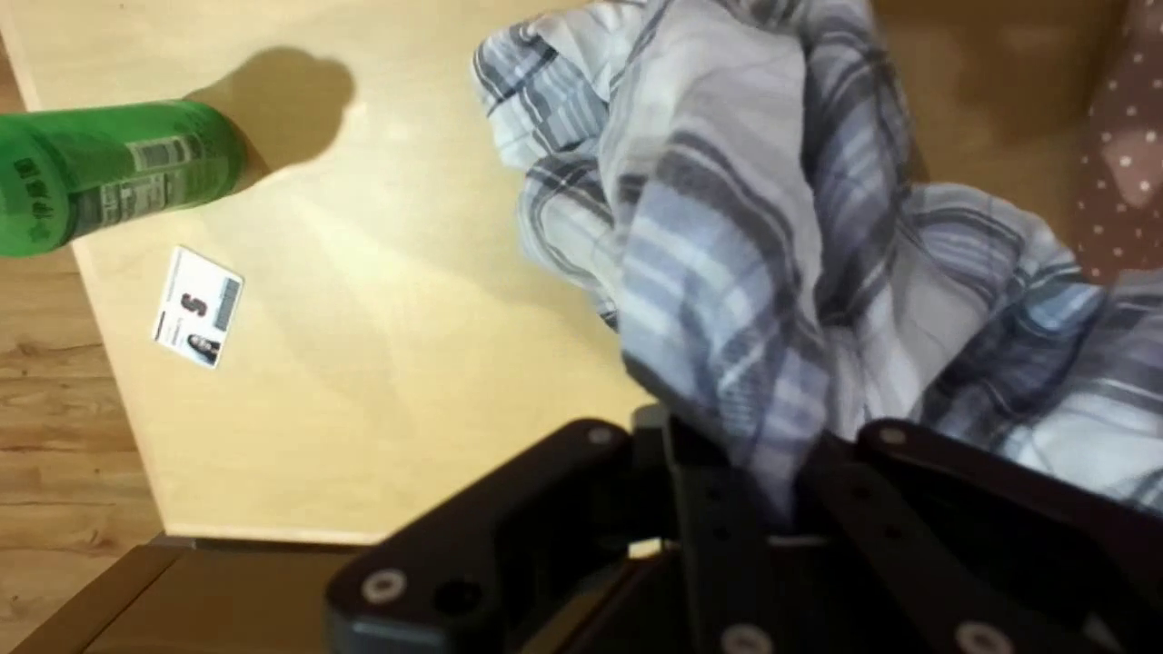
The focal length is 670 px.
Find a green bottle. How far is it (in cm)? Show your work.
Location: (119, 177)
Edge pixels: (115, 106), (125, 221)
Apparent size = sqrt((125 - 115)^2 + (221 - 106)^2) = 115 px
Actual size: about 6.5 cm
Depth = focal length * actual size / apparent size = 670 * 6.5 / 115 = 37.9 cm
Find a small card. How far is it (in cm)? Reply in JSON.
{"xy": [198, 307], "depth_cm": 50.1}
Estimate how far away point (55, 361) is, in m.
1.116
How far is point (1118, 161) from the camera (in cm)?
35.1
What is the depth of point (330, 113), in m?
0.437
